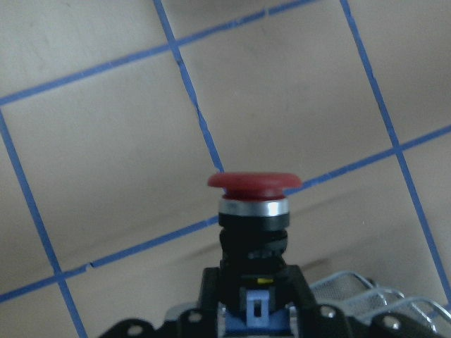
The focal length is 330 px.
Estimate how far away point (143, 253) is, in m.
0.426
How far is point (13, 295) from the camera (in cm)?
41.4
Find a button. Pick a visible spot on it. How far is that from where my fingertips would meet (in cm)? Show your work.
Where the fingertips would meet: pixel (251, 286), depth ≈ 16.0 cm
Button: pixel (254, 185), depth ≈ 13.4 cm
Ahead = object depth − fingertip depth = 13.4 − 16.0 = -2.6 cm
Right of the fingertips ≈ -0.1 cm
Down from the fingertips ≈ -5.1 cm
Straight-line distance = √(ahead² + right² + down²) = √((-2.6)² + (-0.1)² + (-5.1)²) = 5.7 cm
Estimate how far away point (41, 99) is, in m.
0.419
